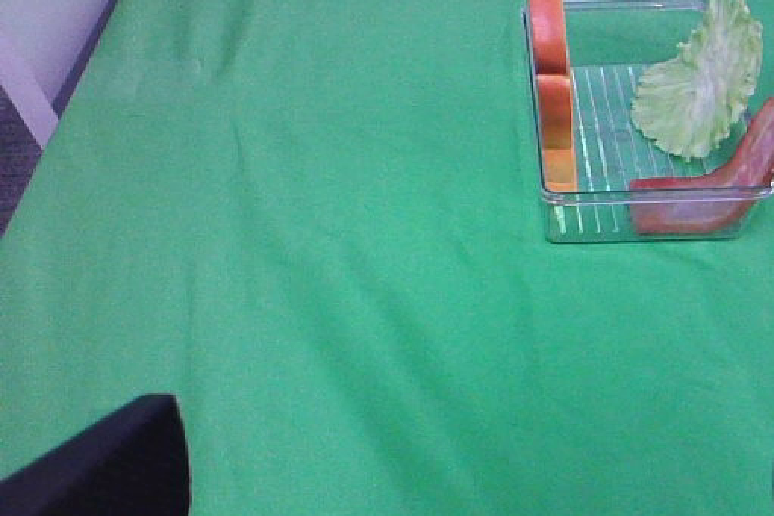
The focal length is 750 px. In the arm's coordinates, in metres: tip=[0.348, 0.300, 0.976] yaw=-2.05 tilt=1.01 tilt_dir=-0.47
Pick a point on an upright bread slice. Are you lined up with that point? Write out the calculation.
Upright bread slice: pixel (546, 59)
Where the gripper would land if it went straight down: below the picture
Error right in the picture ~ 0.036 m
Error up in the picture ~ 0.285 m
Picture right, in the arm's axes = (cos(yaw), sin(yaw)) = (cos(-2.05), sin(-2.05)) = (-0.461, -0.887)
Picture up, in the arm's axes = (-sin(yaw), cos(yaw)) = (0.887, -0.461)
Move = error right * picture right + error up * picture up = 0.036 * (-0.461, -0.887) + 0.285 * (0.887, -0.461) = (0.236, -0.163) m
Goal = tip + move = (0.348, 0.300) + (0.236, -0.163) = (0.584, 0.137) m
Length of the move = sqrt(0.236**2 + (-0.163)**2) = 0.287 m
Lined up (within 0.02 m)? 0.287 >= 0.02, so no
